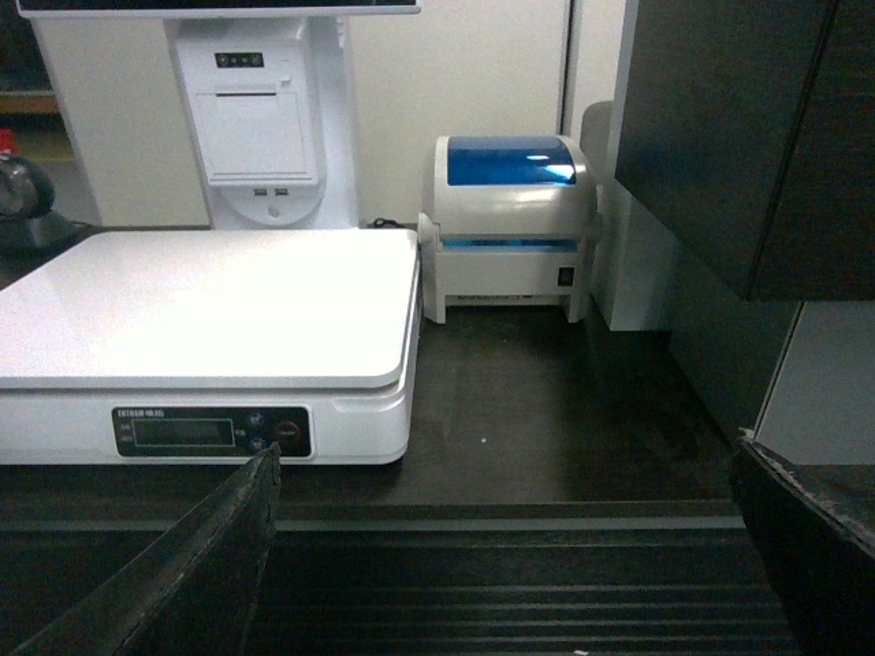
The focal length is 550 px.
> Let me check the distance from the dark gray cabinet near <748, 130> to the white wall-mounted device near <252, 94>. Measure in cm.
47.7
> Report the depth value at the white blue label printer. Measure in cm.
53.2
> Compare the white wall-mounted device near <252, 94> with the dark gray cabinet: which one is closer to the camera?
dark gray cabinet
